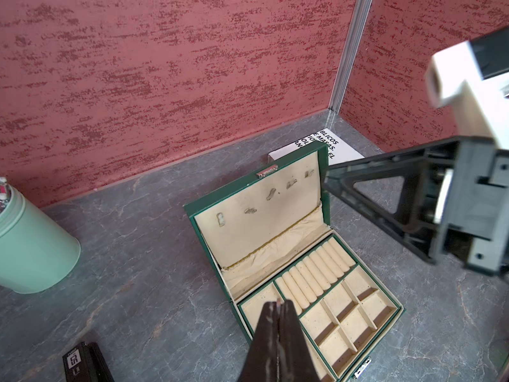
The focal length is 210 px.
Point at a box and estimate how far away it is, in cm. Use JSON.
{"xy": [277, 253], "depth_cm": 37.8}
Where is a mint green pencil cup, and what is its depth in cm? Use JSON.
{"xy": [27, 252], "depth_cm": 32.4}
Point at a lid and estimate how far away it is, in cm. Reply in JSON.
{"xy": [239, 216], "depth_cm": 31.7}
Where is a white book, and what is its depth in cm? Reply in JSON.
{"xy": [341, 153], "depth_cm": 59.8}
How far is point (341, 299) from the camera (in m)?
0.37
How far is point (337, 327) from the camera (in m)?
0.33
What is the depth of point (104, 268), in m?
0.40
